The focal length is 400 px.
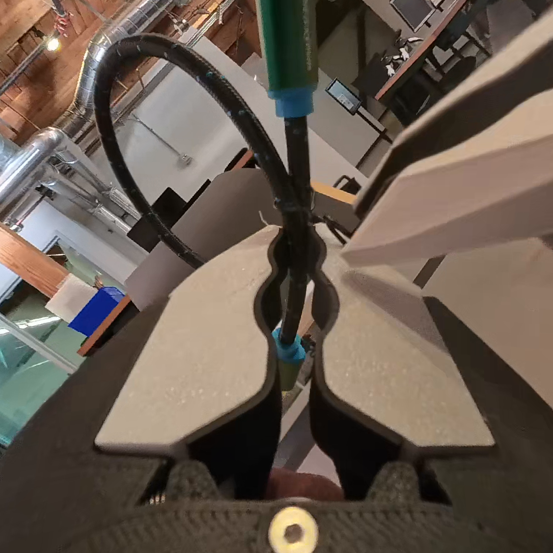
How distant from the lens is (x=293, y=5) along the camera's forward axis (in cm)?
8.9

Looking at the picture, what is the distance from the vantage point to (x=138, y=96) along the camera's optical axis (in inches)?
173.81

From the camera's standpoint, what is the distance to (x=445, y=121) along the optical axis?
0.094 meters

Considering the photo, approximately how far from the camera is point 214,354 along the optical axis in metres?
0.080

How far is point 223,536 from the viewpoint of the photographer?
0.051 m

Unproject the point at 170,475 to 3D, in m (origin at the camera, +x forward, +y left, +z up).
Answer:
(0.062, 0.016, -0.030)

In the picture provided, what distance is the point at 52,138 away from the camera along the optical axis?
2.965 meters

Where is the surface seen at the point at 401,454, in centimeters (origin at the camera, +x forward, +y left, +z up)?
(6.3, -2.0, -2.8)

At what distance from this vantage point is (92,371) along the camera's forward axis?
78 millimetres

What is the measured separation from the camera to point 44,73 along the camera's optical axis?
12.665 feet

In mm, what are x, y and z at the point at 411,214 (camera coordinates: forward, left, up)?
(80, -28, 13)

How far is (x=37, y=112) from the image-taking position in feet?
12.727
